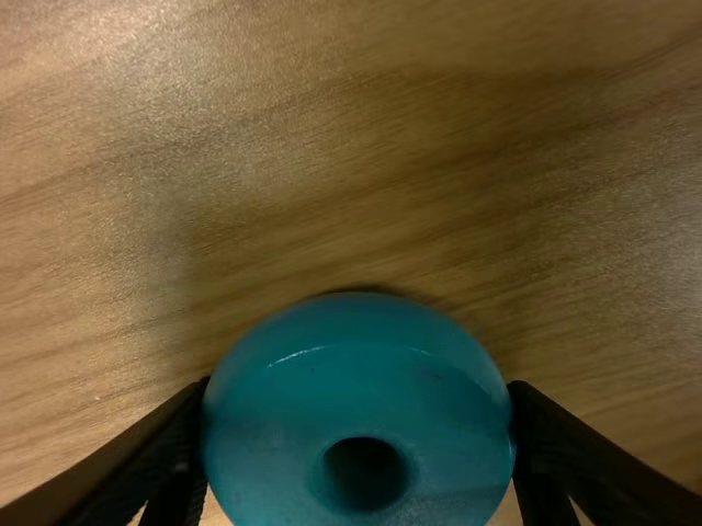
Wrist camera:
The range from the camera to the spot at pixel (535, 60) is 7 centimetres.
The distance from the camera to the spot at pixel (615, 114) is 8 centimetres.
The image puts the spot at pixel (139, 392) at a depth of 9 centimetres.
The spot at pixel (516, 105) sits 8 centimetres from the camera.
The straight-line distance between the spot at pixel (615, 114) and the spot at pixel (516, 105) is 2 centimetres.
